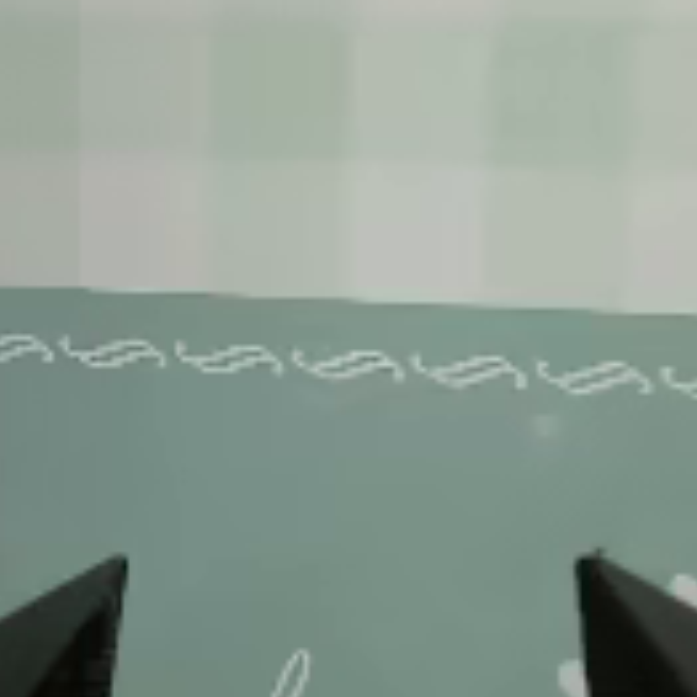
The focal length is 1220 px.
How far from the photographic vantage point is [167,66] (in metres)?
0.353

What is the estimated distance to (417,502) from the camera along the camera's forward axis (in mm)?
358

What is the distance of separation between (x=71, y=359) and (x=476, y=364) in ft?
0.396

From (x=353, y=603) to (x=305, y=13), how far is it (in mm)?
173

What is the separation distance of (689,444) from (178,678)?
6.62 inches

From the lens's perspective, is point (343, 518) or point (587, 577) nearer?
point (587, 577)

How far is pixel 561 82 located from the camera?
33.9 centimetres

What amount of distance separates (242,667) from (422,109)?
175 millimetres

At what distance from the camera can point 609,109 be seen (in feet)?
1.111

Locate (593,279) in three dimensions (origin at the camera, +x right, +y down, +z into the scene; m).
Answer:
(0.069, -0.019, 0.344)

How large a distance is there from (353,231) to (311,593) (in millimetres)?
109

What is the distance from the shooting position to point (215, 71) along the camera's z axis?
35.1 centimetres

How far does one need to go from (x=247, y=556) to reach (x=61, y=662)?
8.15 inches

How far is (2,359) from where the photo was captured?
369 millimetres

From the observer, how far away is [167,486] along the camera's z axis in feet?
1.203

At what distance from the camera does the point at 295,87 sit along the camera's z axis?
349mm

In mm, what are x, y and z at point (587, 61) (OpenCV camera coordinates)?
(66, -79, 338)

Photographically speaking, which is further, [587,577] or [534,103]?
[534,103]

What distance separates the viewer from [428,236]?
34.9 centimetres

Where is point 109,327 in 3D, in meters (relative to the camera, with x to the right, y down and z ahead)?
(-0.071, -0.006, 0.364)
